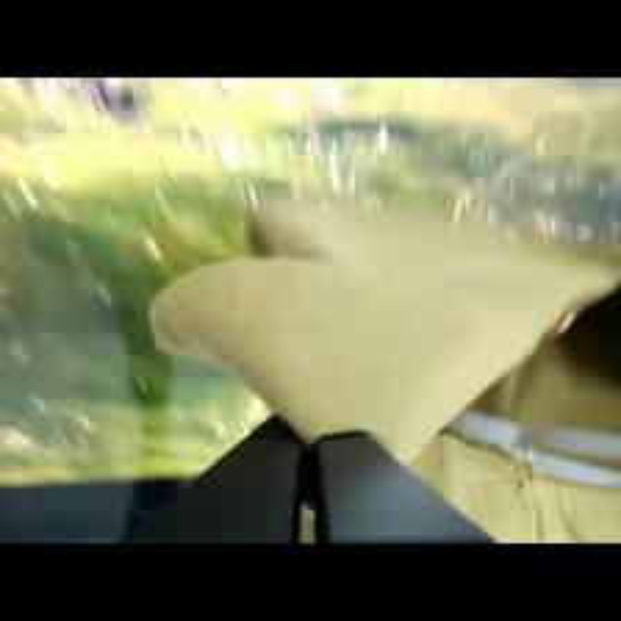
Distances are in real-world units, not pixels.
| dist the spot at (228, 145) to the spot at (153, 142) | 0.046 meters |
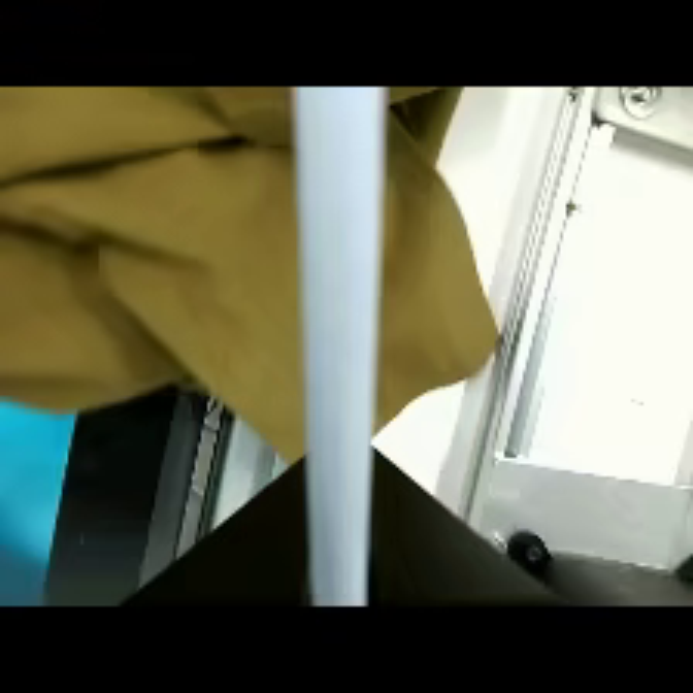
| dist the spot at (26, 242) to the spot at (72, 351) | 0.047 meters |
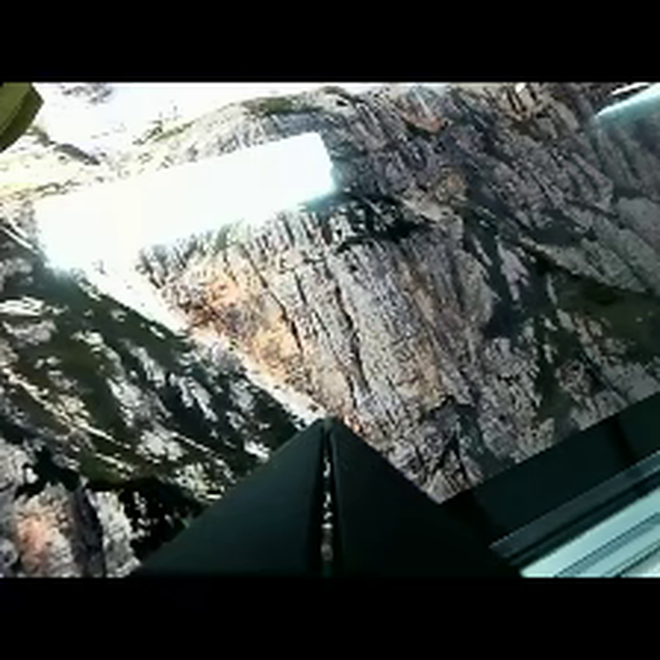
| dist the spot at (107, 166) to the spot at (531, 240) | 0.267 meters |
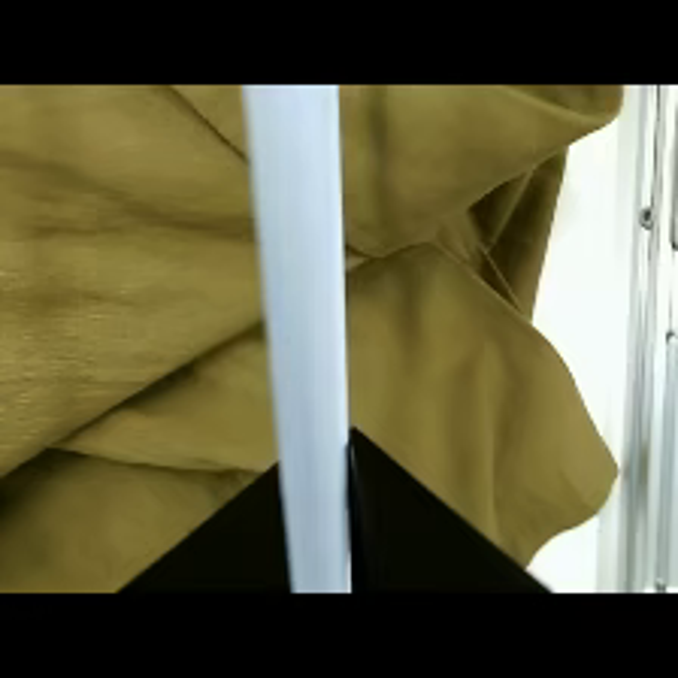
| dist the spot at (564, 576) to the spot at (594, 143) | 0.212 meters |
